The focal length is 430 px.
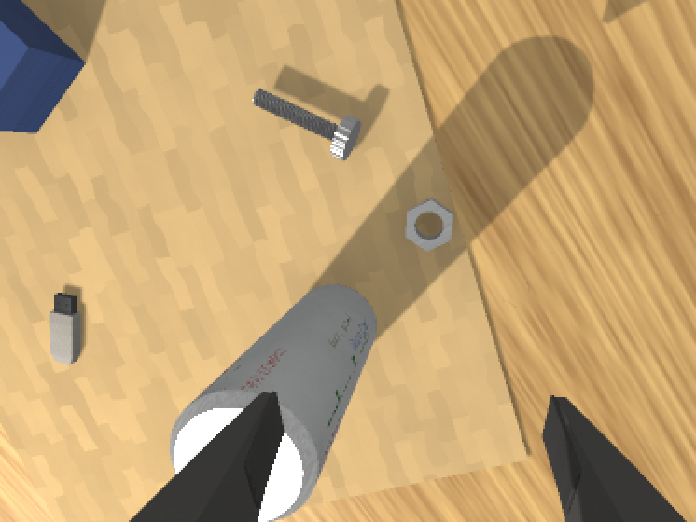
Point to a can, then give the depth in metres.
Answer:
(305, 384), 0.163 metres

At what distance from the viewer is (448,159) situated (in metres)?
0.242

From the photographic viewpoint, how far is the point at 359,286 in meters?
0.270

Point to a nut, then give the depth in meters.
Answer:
(430,241), 0.239 meters

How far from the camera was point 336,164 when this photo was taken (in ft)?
0.839

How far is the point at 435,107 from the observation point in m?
0.238

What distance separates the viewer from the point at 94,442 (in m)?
0.345

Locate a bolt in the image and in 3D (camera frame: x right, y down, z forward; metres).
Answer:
(314, 123), at (-0.015, -0.075, 0.237)

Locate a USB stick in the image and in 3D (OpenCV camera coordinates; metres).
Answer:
[66, 329], at (-0.179, 0.044, 0.316)

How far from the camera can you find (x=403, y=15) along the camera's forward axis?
231 millimetres

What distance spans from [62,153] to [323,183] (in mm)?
164

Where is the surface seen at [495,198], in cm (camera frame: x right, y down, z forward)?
(8.9, -3.7, 24.1)

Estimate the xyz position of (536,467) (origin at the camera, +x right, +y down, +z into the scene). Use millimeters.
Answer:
(130, 139, 274)

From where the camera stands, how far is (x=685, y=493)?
25.3cm

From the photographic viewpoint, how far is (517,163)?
9.19 inches

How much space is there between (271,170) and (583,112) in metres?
0.182
